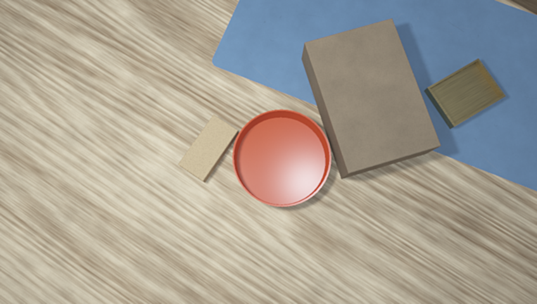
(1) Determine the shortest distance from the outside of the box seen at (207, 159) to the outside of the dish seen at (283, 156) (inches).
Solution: About 0.2 inches
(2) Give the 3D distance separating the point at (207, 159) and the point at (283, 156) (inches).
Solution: About 4.2 inches
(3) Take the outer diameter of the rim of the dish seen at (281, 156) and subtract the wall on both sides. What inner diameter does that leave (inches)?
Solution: About 5.1 inches
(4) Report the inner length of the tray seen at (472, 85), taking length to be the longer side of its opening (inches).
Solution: About 3.3 inches
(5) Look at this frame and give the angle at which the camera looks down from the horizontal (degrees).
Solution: About 79 deg
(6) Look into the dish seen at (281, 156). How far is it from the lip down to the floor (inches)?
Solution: About 1.0 inches
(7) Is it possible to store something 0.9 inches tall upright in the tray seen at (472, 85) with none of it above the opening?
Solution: Nope
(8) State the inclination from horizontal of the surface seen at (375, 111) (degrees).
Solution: About 0 deg
